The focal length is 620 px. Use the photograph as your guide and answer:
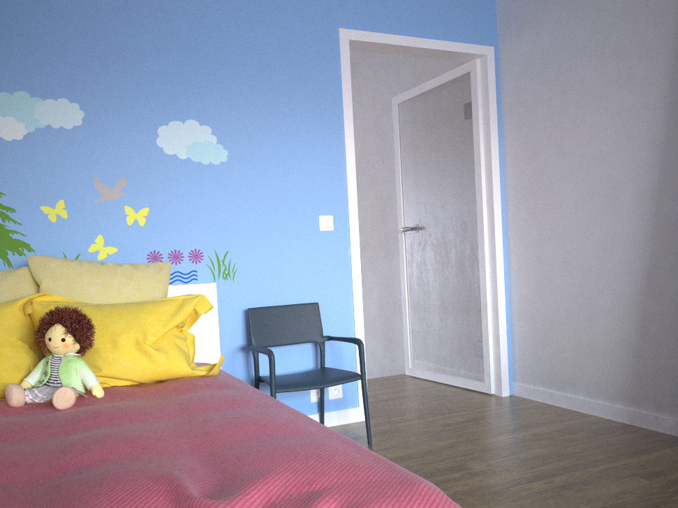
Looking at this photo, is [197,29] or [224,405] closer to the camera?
[224,405]

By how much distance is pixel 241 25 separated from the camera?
3159 mm

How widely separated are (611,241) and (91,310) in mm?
2436

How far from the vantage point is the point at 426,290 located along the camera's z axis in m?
4.37

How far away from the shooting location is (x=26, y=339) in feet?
7.08

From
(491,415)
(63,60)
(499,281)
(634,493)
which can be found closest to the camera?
(634,493)

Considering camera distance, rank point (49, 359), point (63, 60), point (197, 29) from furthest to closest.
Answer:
point (197, 29), point (63, 60), point (49, 359)

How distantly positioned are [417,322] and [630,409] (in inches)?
67.6

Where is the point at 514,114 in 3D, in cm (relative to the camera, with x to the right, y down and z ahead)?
(104, -82, 371)

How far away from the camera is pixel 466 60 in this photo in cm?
386

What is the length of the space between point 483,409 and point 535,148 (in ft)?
4.97

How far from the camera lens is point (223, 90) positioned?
3.10 meters

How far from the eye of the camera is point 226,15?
313 centimetres

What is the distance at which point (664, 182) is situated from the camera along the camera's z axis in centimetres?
283

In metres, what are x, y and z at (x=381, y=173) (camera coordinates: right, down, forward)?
(0.36, -0.67, 5.21)

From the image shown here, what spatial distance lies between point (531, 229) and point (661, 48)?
1.15 meters

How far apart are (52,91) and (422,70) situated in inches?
106

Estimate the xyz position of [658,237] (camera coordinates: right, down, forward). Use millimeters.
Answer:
(1470, -75, 2863)

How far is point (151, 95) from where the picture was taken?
296cm

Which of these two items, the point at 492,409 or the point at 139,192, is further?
the point at 492,409

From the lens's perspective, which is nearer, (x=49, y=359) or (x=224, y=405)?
(x=224, y=405)

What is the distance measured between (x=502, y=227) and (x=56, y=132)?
251 cm

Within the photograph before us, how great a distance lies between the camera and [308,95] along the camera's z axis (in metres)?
3.30
